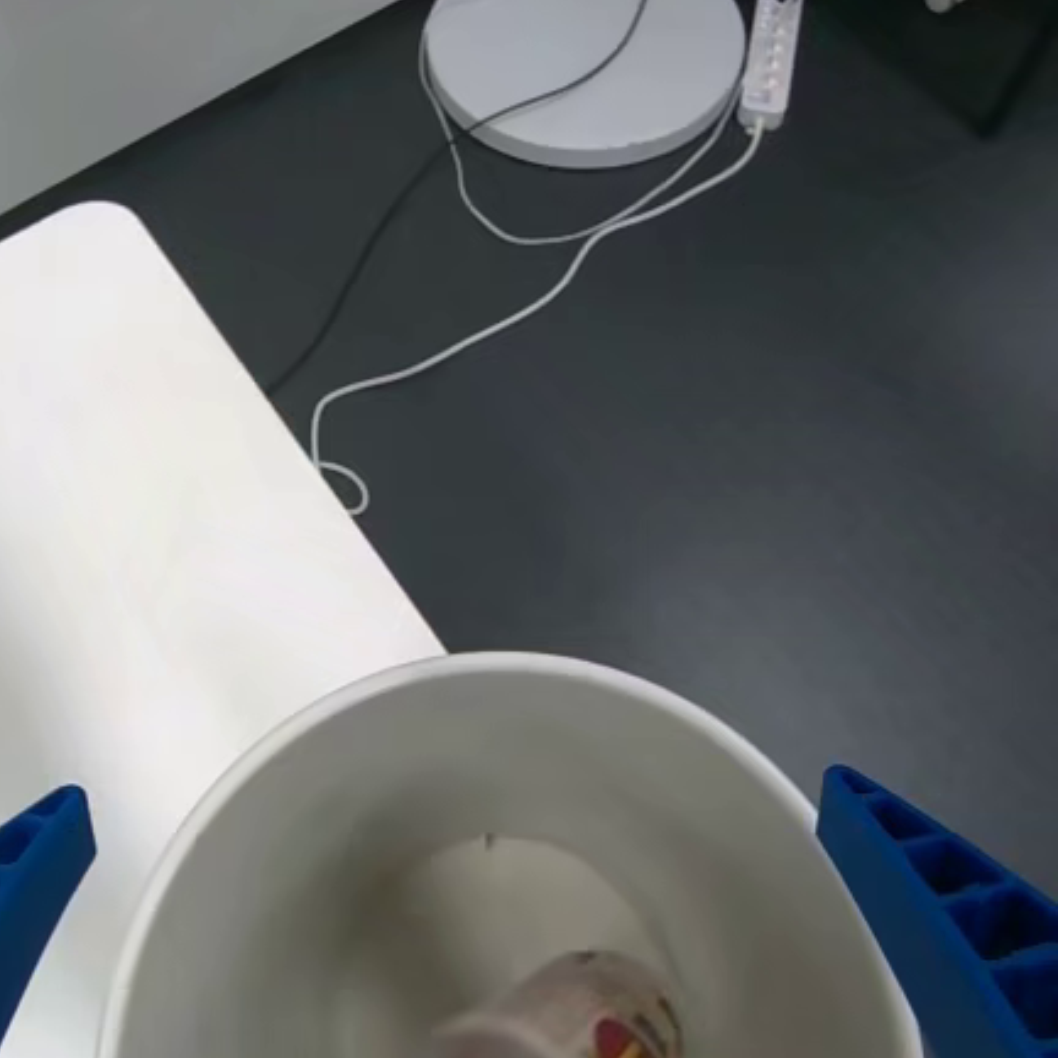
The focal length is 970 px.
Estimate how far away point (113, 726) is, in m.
0.519
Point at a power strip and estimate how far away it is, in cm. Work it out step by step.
Pixel: (770, 52)
Edges: (748, 57), (794, 63)
Span in pixels = sqrt((794 - 748)^2 + (63 - 57)^2) = 46 px
True span ≈ 8.0 cm
Distance = focal length * true span / span in pixels = 970 * 8.0 / 46 = 168.7 cm
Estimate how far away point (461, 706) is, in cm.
30.9
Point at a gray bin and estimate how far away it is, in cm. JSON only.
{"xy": [199, 963], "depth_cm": 29.0}
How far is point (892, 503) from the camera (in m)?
1.328
